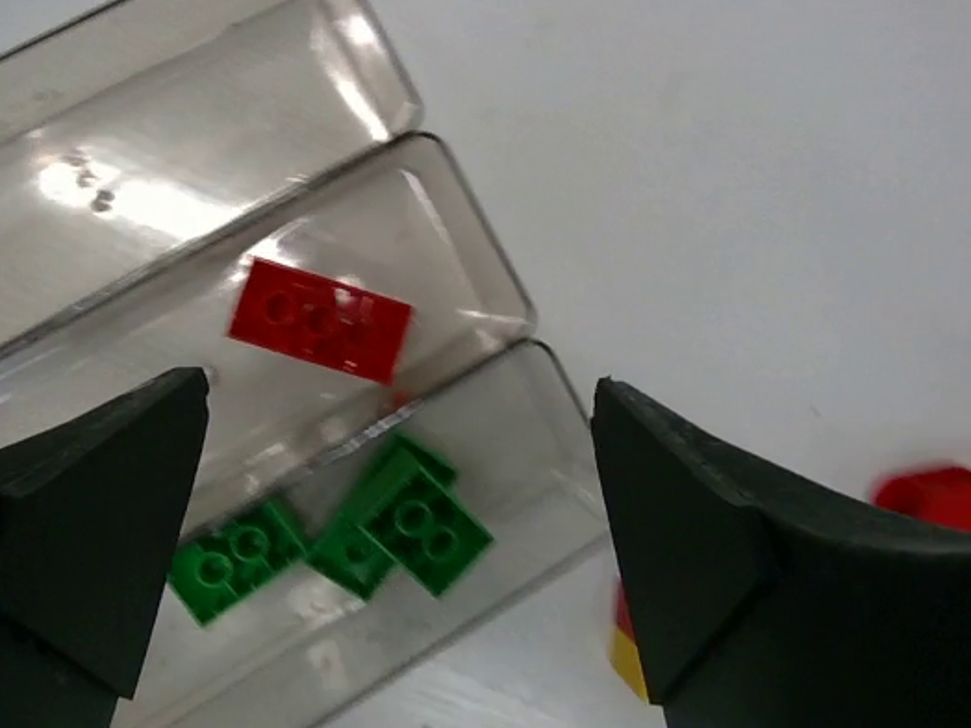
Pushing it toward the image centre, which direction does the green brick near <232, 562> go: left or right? Right.
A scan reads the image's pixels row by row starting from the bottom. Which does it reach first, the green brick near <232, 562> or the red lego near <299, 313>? The green brick.
